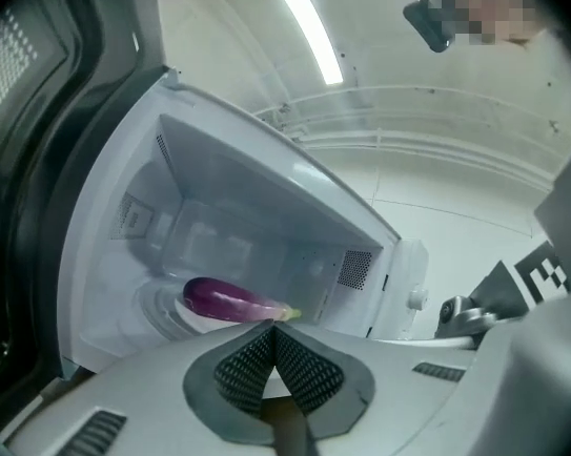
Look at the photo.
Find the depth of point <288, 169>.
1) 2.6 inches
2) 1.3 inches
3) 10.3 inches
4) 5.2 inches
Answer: 4
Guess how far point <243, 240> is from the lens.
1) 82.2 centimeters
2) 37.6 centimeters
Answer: 2
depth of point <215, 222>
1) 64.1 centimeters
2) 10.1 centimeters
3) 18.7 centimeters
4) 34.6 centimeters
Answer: 4
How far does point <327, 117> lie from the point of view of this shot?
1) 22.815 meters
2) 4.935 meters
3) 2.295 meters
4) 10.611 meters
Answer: 3
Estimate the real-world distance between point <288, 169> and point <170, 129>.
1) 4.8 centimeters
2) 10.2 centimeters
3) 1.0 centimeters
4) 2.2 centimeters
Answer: 2
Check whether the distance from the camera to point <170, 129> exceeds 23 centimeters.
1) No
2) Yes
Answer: 1
